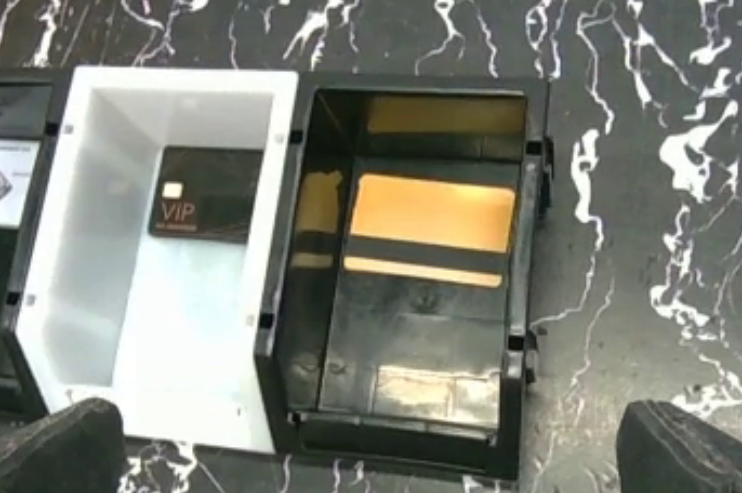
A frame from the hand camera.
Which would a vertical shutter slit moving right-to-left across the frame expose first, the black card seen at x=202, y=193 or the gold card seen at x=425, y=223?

The gold card.

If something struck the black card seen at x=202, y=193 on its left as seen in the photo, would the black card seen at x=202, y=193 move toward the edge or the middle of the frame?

The middle.

